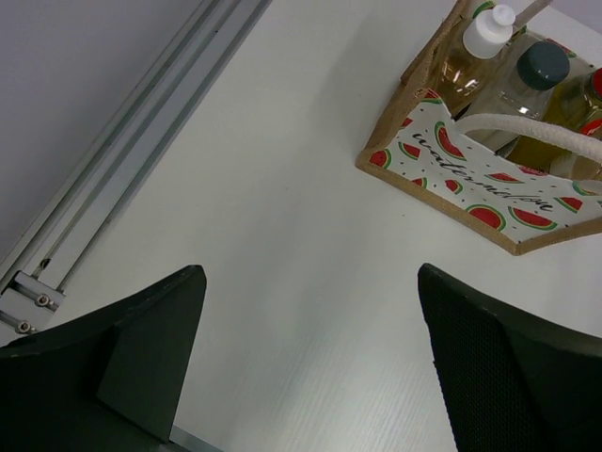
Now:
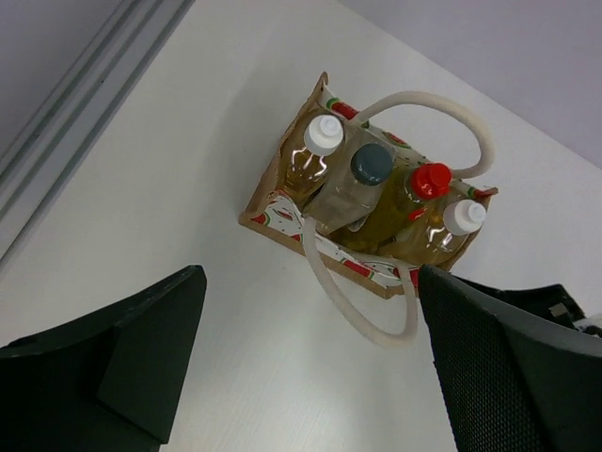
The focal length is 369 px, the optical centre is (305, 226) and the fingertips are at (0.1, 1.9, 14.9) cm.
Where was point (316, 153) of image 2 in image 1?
[477, 56]
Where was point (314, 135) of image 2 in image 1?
[482, 28]
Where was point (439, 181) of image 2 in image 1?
out of view
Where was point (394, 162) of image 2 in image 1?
[569, 62]
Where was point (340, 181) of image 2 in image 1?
[500, 91]
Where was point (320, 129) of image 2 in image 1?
[493, 19]
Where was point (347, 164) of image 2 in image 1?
[509, 70]
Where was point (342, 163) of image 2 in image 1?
[501, 71]
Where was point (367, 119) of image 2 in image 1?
[526, 22]
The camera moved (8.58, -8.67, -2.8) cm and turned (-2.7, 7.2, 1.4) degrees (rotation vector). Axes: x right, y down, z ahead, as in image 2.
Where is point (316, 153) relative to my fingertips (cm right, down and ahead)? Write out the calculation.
Same point in image 1: (477, 56)
Lens distortion: small
Corrected for the turn = (477, 56) rotated by (2.7, -7.2, -1.4) degrees = (422, 40)
Disparity in y = 40 − 153 = -113 px
Pixels from centre = 40 − 226 = -186 px
Depth = (focal length × move down − pixels from centre × move ahead) / disparity = (369 × (-8.67) − (-186) × (-2.8)) / (-113) = (-3199.23 − 520.8) / (-113) = -3720.03 / (-113) = 32.9 cm
Right of the camera = (x − centre x) × depth / focal length = (316 − 305) × 32.9 / 369 = 1.0 cm
Down from the camera = (y − centre y) × depth / focal length = (153 − 226) × 32.9 / 369 = -6.5 cm
From the fingertips = (right, down, depth) − fingertips = (1.0, -6.5, 32.9) − (0.1, 1.9, 14.9) = (0.9, -8.4, 18.0) cm
Between the fingers? no
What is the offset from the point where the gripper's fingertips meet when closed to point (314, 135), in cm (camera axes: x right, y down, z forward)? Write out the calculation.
Same point in image 1: (482, 28)
Lens distortion: small
Corrected for the turn = (482, 28) rotated by (2.7, -7.2, -1.4) degrees = (427, 12)
Disparity in y = 12 − 135 = -123 px
Pixels from centre = 12 − 226 = -214 px
Depth = (focal length × move down − pixels from centre × move ahead) / disparity = (369 × (-8.67) − (-214) × (-2.8)) / (-123) = (-3199.23 − 599.2) / (-123) = -3798.43 / (-123) = 30.9 cm
Right of the camera = (x − centre x) × depth / focal length = (314 − 305) × 30.9 / 369 = 0.8 cm
Down from the camera = (y − centre y) × depth / focal length = (135 − 226) × 30.9 / 369 = -7.6 cm
From the fingertips = (right, down, depth) − fingertips = (0.8, -7.6, 30.9) − (0.1, 1.9, 14.9) = (0.7, -9.5, 16.0) cm
Between the fingers? no
